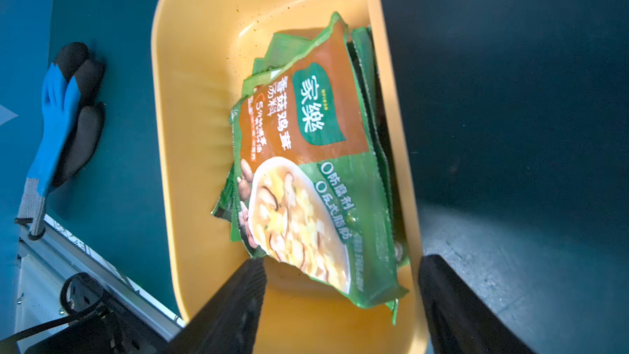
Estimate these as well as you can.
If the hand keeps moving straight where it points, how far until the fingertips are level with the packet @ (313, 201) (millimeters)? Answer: It's 29 millimeters.
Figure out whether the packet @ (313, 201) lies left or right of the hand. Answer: Left, judging by the image.
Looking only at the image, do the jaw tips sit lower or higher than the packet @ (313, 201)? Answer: In the image, the jaw tips appear lower than the packet @ (313, 201).
